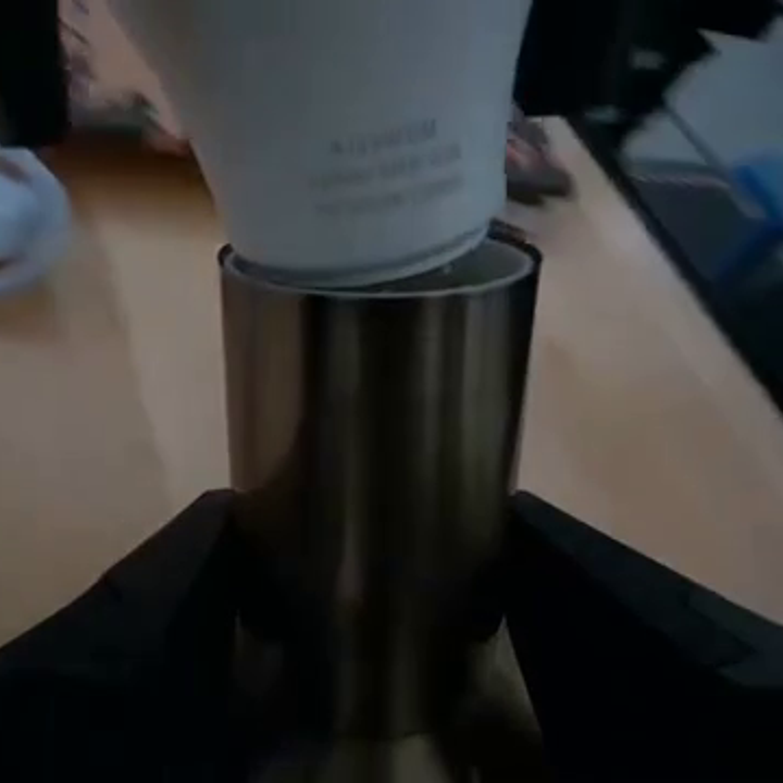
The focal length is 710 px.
**To point directly at the lightbulb at [353, 131], which way does the arm need to shift in the wrist camera view, upward or downward?**
up

**L/R offset to the lightbulb at [353, 131] from the tips? Report lengths in millimeters.**
left 5 mm

**Give the straight-line distance between the socket at [375, 457] and the tool tip. Report lengths in millimeters.**
36 mm

